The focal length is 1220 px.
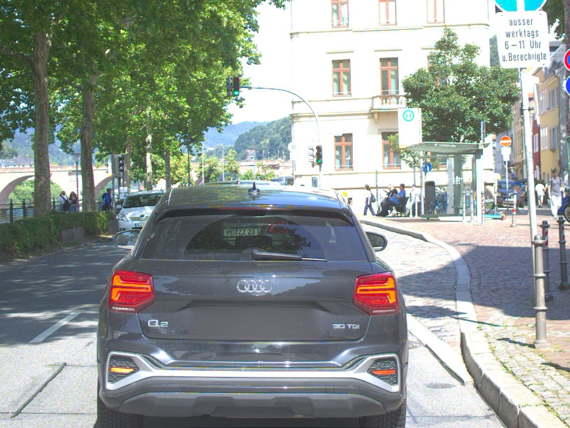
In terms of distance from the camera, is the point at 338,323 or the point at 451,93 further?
the point at 451,93

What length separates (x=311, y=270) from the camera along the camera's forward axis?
252 inches

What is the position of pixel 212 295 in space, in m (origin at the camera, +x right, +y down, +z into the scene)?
(-0.38, 0.42, 6.34)

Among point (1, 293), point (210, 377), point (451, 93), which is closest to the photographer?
point (210, 377)

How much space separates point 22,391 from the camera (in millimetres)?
8845

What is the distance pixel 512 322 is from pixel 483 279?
5081 mm

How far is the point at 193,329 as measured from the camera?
6.30 meters

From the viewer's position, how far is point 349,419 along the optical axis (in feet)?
20.7

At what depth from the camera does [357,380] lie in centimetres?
629

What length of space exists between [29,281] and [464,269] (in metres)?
7.43

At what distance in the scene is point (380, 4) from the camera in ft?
225

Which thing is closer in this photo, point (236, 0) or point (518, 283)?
point (518, 283)

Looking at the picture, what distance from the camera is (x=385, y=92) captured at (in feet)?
225

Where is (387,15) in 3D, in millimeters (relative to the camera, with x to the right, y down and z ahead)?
(5763, -11051, 68579)

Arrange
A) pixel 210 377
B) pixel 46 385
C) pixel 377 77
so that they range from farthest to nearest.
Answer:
pixel 377 77, pixel 46 385, pixel 210 377

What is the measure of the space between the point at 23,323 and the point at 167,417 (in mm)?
7947

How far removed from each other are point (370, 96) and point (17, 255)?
42301 mm

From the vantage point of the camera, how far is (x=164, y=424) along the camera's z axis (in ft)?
20.9

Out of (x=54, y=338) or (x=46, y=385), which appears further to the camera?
(x=54, y=338)

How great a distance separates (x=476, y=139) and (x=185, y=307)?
38274 mm

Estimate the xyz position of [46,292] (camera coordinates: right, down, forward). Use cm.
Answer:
(-357, 116, 1822)

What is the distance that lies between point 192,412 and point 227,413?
0.59 feet

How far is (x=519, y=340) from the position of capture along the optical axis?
1034 cm
